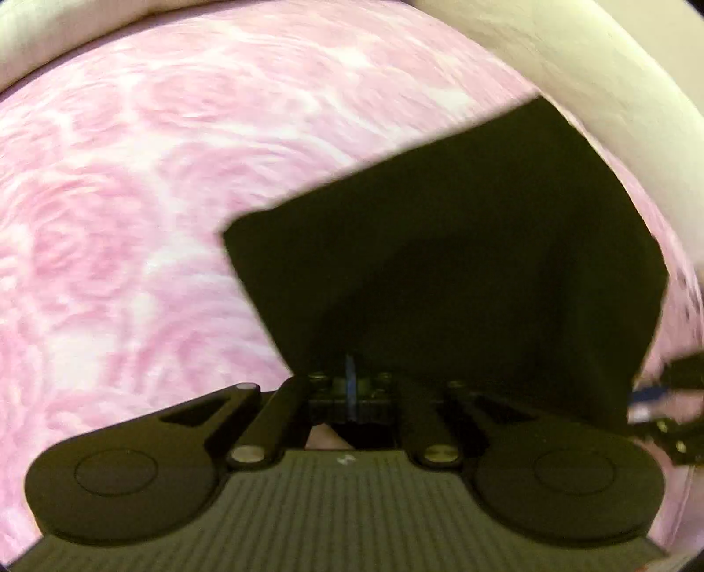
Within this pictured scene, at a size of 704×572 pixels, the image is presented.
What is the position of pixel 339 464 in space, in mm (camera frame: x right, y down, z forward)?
(-2, 35, 60)

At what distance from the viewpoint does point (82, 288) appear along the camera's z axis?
0.524 ft

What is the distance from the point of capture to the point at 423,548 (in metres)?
0.040

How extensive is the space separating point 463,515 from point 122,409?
17.1 cm

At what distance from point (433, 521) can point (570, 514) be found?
2.6cm

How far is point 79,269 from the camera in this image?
16.4 cm

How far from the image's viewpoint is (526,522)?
4.1 cm

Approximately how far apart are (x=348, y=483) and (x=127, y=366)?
156mm

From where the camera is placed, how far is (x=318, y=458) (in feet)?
0.202

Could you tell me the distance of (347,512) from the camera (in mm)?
48

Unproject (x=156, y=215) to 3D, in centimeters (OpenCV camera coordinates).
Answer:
(-13.3, -5.0, 19.5)

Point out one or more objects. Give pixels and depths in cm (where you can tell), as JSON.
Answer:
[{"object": "cream quilted cover", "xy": [593, 57]}, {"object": "pink rose-patterned blanket", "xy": [131, 219], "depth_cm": 18.9}, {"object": "black folded garment", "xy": [462, 242]}]

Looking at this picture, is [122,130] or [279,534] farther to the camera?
[122,130]

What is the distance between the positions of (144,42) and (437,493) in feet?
1.687

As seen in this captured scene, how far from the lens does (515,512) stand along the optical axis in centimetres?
4.4

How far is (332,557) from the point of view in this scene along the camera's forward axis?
0.127ft

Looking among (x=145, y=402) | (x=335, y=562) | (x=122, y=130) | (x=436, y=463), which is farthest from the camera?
(x=122, y=130)

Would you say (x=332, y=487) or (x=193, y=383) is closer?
(x=332, y=487)
